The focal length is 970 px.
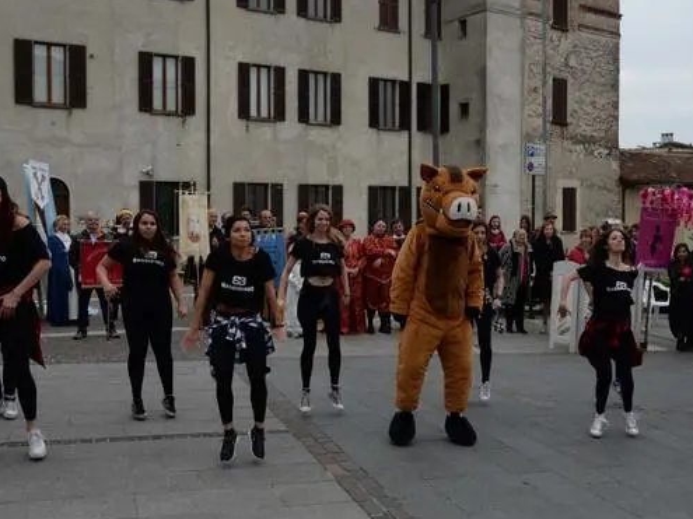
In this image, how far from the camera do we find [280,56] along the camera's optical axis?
99.5ft

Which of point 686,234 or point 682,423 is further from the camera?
point 686,234

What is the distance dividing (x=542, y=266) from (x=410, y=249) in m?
9.56

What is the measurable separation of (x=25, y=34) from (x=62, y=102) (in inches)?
77.9

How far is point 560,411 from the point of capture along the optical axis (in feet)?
30.2

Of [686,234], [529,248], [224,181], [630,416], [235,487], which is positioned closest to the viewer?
[235,487]

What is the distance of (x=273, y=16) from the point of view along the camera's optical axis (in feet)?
98.9

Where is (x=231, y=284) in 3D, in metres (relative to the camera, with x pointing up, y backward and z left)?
(-0.18, -7.16, 0.84)

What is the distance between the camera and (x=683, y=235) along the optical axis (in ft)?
88.7

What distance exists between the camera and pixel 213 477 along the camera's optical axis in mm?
6589

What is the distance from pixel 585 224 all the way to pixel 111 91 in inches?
725

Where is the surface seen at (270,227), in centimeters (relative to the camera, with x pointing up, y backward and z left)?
(64, -1942, 150)

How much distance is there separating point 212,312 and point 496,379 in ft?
16.2

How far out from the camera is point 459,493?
6.28 metres

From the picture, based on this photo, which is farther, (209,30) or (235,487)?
(209,30)

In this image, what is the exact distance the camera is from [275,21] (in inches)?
1188

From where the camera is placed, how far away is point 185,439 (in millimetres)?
7728

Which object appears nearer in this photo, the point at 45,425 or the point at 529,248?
the point at 45,425

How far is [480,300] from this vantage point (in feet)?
26.2

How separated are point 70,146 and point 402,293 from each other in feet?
67.3

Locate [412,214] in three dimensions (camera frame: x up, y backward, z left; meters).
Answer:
(1.56, -33.56, -2.29)

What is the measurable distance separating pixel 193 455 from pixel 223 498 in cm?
120

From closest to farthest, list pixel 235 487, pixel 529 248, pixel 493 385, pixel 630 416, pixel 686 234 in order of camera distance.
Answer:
1. pixel 235 487
2. pixel 630 416
3. pixel 493 385
4. pixel 529 248
5. pixel 686 234
